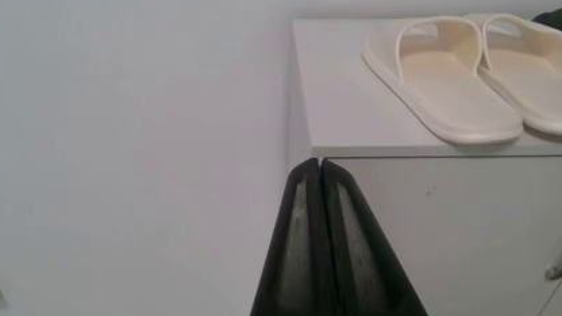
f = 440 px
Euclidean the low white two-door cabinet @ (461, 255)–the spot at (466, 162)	0.097 metres
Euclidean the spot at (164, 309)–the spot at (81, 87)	0.421 metres
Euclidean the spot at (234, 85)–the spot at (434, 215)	0.302 metres
